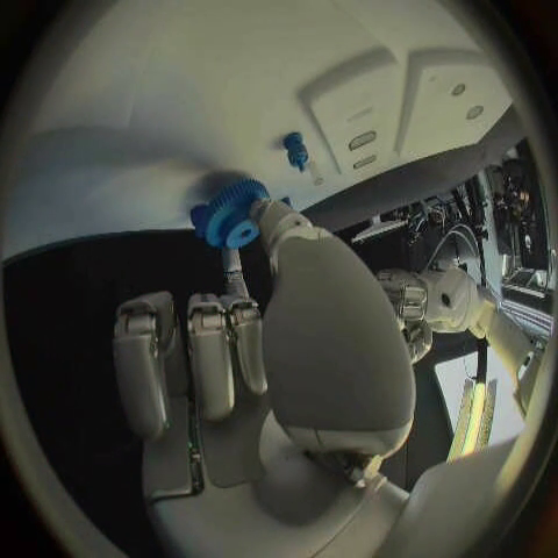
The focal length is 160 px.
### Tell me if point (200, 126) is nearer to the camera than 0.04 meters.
No.

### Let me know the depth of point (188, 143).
About 68 millimeters.

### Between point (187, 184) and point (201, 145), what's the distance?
About 35 millimeters.

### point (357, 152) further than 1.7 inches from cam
Yes.

